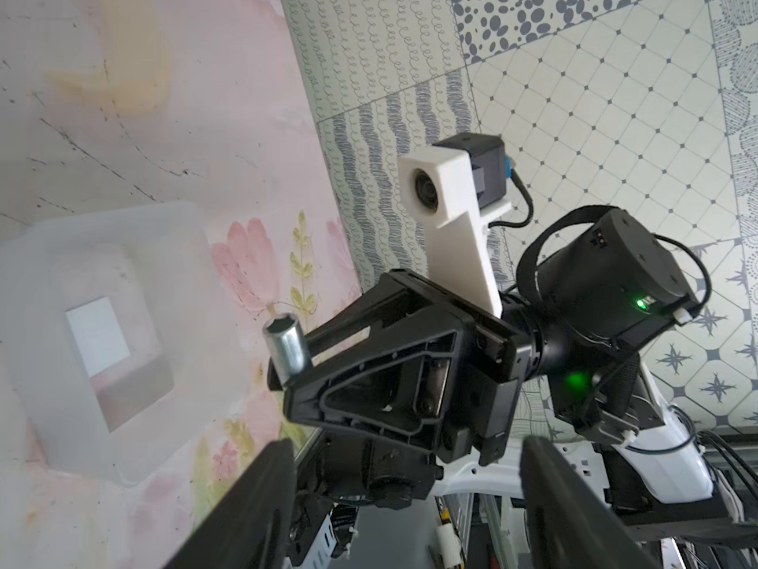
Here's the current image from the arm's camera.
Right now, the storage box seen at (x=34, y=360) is 24.4 cm from the gripper tips.
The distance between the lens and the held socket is 15.5 cm.
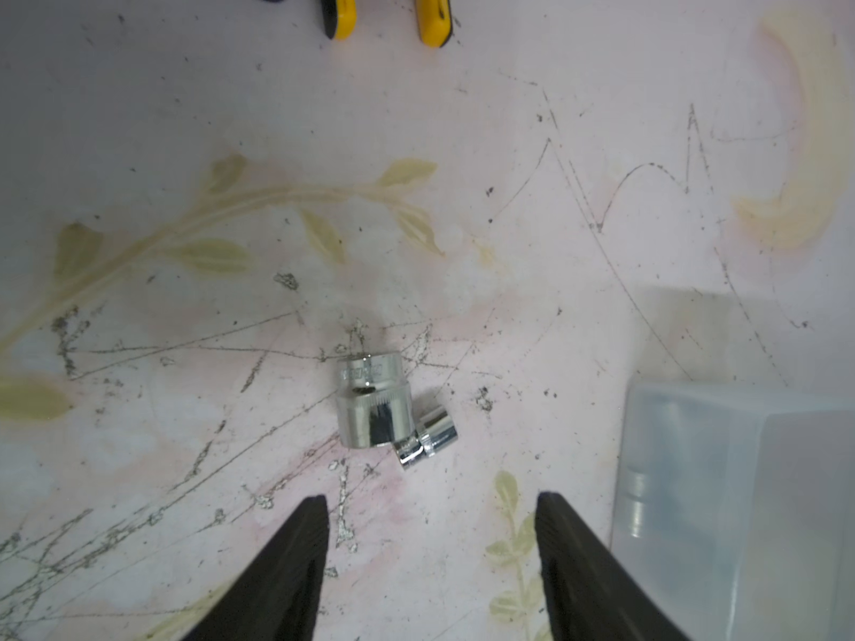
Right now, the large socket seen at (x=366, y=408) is 5.2 cm from the gripper tips.
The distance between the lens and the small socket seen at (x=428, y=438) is 16.3 cm.
